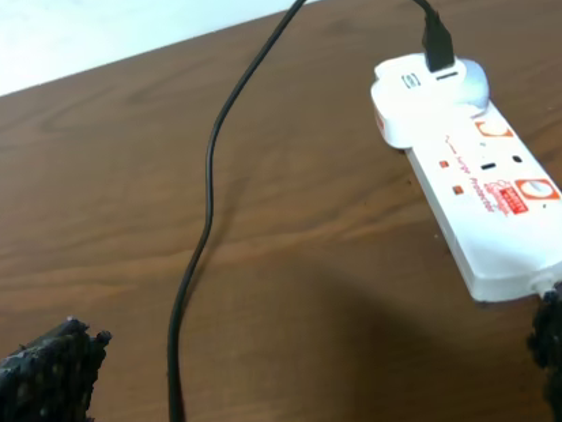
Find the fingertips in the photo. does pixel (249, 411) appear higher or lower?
Lower
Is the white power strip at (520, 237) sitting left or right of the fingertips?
Right
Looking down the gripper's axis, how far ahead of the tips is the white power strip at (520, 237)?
11.7 cm
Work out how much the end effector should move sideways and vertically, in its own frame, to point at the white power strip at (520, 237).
11.0 cm to the right, 4.2 cm down
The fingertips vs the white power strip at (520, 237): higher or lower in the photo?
Lower
